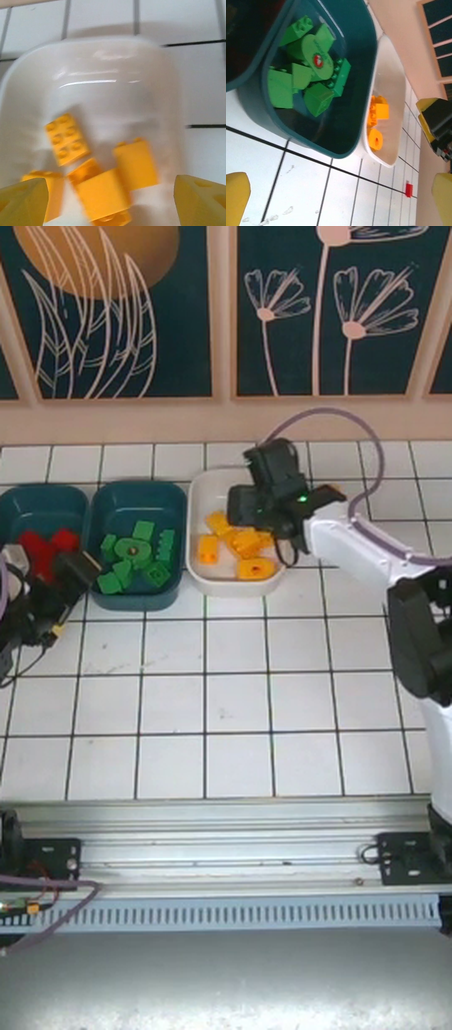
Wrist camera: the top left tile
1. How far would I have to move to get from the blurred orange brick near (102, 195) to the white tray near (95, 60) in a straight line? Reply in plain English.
Roughly 5.0 inches.
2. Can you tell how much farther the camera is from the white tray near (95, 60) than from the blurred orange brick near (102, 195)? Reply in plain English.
My estimate is 1.4 inches.
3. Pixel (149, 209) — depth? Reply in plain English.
Somewhere near 7.2 inches.
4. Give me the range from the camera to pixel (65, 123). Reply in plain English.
Roughly 8.0 inches from the viewpoint.
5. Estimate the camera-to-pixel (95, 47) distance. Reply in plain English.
Its depth is about 7.2 inches.
